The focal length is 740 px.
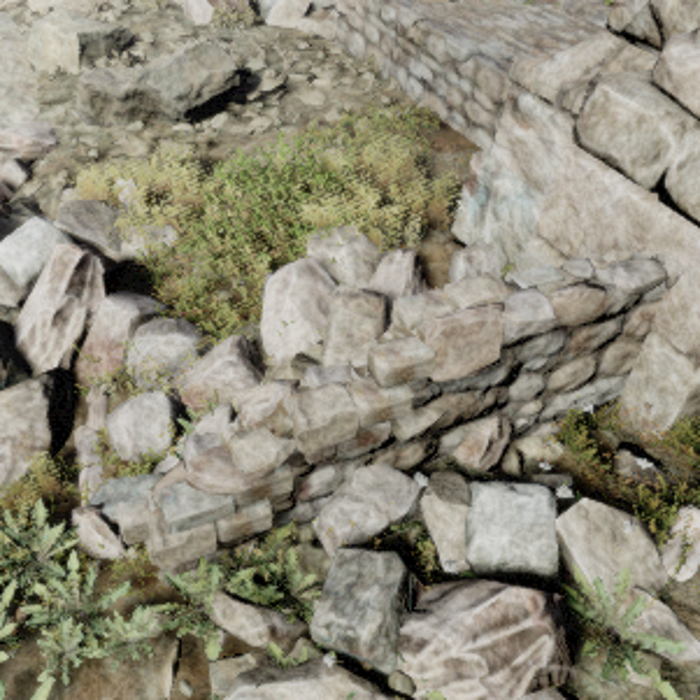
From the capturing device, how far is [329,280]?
12.9ft

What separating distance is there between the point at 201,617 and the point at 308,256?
1.86m

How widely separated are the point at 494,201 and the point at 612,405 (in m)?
1.22

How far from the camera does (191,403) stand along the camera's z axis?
3.47 meters

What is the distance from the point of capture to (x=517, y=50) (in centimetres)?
566

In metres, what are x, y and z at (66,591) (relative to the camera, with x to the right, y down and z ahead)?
(-1.08, 0.88, 2.88)

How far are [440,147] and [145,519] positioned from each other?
343 centimetres

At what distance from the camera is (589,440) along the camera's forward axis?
320 centimetres

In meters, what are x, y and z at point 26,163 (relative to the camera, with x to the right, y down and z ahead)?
(-2.52, -1.43, 5.35)

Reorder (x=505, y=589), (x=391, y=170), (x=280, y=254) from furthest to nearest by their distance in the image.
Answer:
(x=391, y=170), (x=280, y=254), (x=505, y=589)

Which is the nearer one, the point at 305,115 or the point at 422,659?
the point at 422,659

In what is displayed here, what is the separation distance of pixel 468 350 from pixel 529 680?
984 mm

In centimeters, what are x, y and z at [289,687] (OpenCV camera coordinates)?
(-21, 101, 254)

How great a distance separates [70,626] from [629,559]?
6.38 feet

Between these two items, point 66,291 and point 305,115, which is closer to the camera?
point 66,291

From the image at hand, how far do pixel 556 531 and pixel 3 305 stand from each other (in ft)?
9.81

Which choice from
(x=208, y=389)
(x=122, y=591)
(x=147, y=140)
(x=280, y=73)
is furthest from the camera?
(x=280, y=73)

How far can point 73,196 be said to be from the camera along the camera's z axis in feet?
15.9

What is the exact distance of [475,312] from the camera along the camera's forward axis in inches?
108

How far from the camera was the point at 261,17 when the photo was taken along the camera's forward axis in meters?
7.34

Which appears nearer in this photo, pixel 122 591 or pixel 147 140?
pixel 122 591

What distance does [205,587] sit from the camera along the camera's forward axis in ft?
9.31

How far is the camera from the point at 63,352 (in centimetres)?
370
